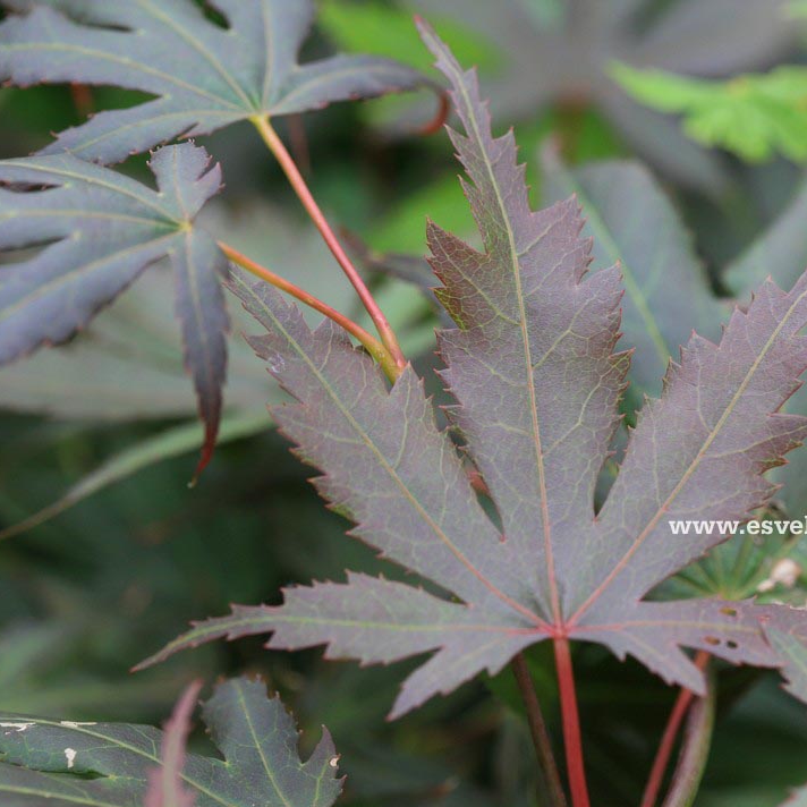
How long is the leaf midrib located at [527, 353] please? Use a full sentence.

Tip to tip, the leaf midrib located at [527, 353] measures about 61 mm.

